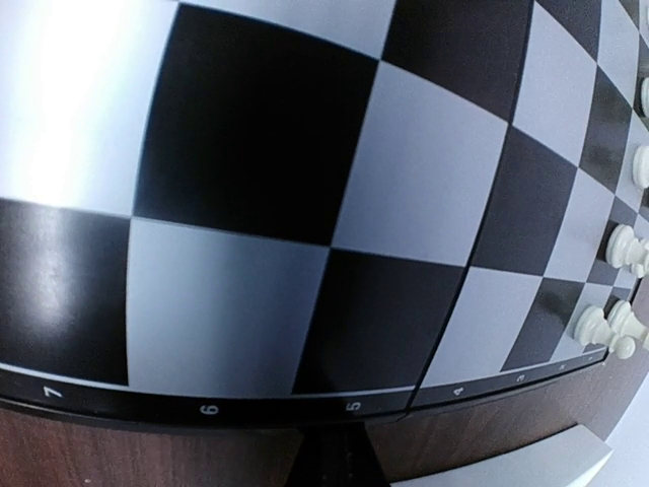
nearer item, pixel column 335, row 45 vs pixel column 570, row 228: Pixel column 335, row 45.
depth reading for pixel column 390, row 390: 3.0 inches.
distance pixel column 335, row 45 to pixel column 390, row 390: 2.9 inches.
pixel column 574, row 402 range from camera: 7.1 inches.
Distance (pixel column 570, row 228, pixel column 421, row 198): 2.3 inches.
